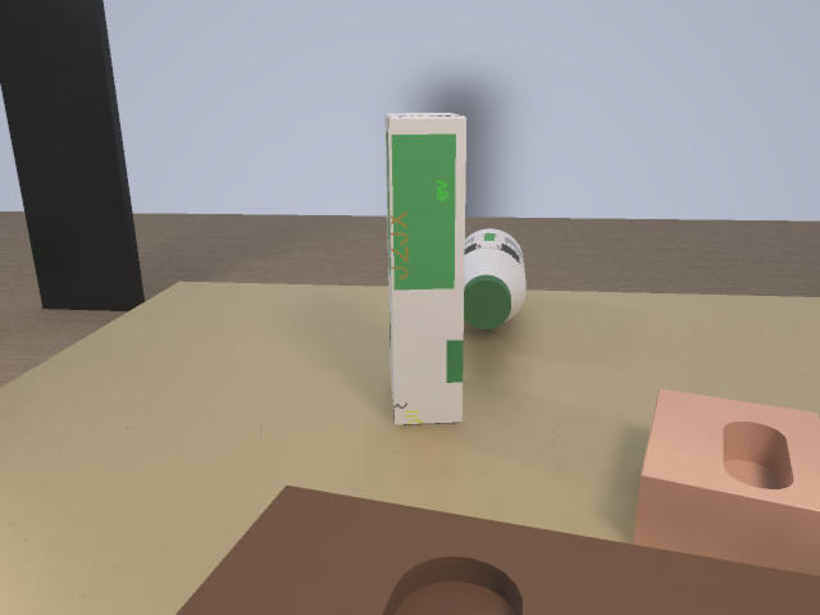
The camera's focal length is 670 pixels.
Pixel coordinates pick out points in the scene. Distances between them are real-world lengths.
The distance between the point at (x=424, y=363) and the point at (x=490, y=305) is 108 millimeters.
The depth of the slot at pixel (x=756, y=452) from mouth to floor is 16 millimeters.
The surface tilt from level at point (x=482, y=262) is 30 deg.
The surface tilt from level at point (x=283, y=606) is 0 deg.
